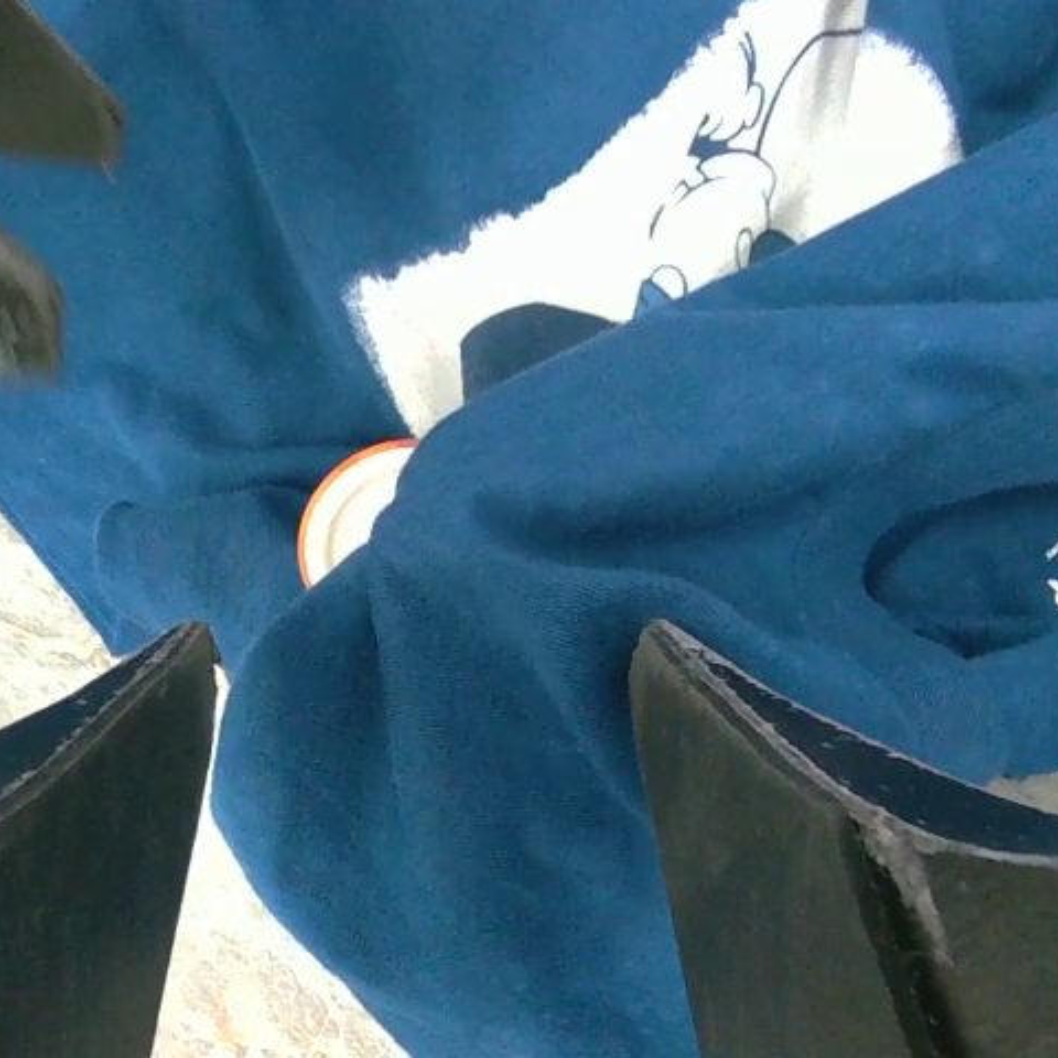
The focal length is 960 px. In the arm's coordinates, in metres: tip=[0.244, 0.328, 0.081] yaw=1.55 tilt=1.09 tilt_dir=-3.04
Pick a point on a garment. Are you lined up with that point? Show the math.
Garment: at (984, 406)
Going straight down, the gripper lands at: (429, 641)
Offset right in the image ≈ 0.089 m
Offset up in the image ≈ 0.038 m
Image right, in the arm's axes = (cos(yaw), sin(yaw)) = (cos(1.55), sin(1.55)) = (0.021, 1.000)
Image up, in the arm's axes = (-sin(yaw), cos(yaw)) = (-1.000, 0.021)
Move = offset right × image right + offset up × image up = 0.089 × (0.021, 1.000) + 0.038 × (-1.000, 0.021) = (-0.036, 0.090) m
Target = tip + move = (0.244, 0.328) + (-0.036, 0.090) = (0.208, 0.418) m
Length of the move = √((-0.036)² + 0.090²) = 0.097 m
Lined up (within 0.02 m)? 0.097 ≥ 0.02, so no
